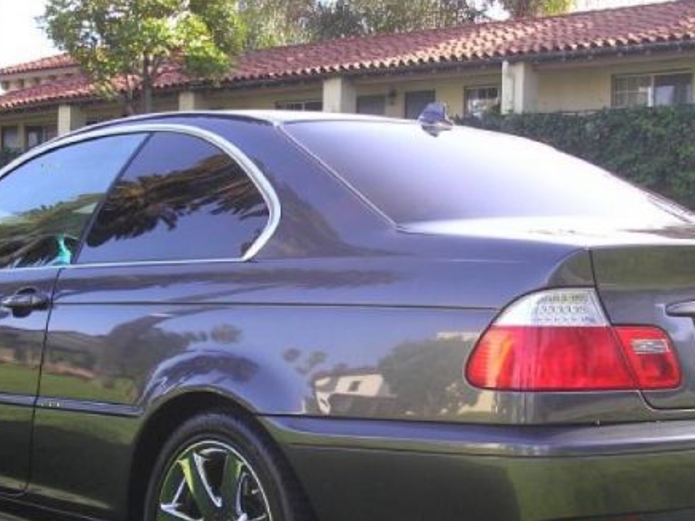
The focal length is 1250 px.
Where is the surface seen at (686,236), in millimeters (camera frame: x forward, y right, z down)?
(3293, 893, -63)

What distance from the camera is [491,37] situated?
25512mm

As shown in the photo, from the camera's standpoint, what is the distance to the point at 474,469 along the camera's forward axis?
9.22 feet

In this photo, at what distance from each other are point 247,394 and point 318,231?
1.59ft

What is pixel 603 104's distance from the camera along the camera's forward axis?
24.1 meters

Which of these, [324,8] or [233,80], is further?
[324,8]

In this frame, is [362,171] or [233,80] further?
[233,80]

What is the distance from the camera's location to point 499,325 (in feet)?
9.39

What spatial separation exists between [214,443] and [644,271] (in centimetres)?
123

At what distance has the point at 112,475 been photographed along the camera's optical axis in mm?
3666

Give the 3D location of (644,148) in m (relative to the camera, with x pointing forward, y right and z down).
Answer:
(19.52, 4.63, -1.73)

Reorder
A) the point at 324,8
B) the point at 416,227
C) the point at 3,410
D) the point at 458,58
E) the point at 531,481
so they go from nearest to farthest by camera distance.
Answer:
the point at 531,481
the point at 416,227
the point at 3,410
the point at 458,58
the point at 324,8

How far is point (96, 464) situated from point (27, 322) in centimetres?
60

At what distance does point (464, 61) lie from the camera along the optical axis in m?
24.4

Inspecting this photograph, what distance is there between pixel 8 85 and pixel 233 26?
21.5 m

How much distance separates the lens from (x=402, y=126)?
4.18 m

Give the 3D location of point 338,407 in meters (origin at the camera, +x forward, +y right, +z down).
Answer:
(3.07, -0.02, 0.36)

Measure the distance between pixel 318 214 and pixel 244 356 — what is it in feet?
1.46

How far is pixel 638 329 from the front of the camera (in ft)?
9.61

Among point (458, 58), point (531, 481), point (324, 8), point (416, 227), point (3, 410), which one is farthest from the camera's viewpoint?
point (324, 8)

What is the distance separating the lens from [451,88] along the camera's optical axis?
2626 cm

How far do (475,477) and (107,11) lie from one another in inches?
949

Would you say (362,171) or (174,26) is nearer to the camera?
(362,171)
